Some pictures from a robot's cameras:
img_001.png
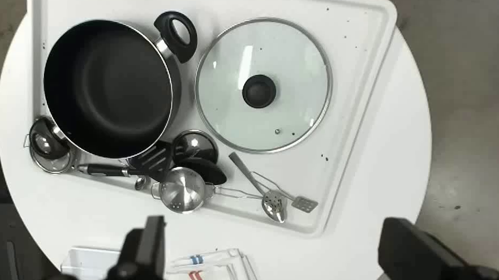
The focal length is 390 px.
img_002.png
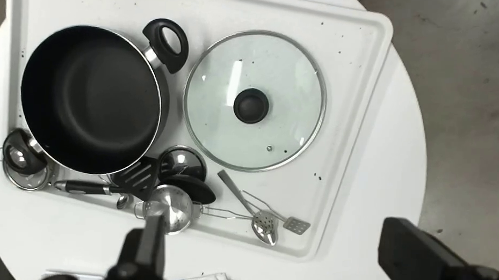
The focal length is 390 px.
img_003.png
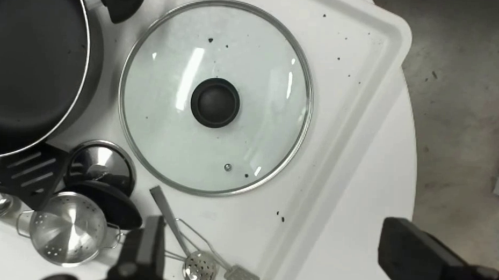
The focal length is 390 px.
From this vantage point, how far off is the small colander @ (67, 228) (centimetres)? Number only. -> 50.3
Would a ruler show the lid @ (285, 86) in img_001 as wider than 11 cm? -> yep
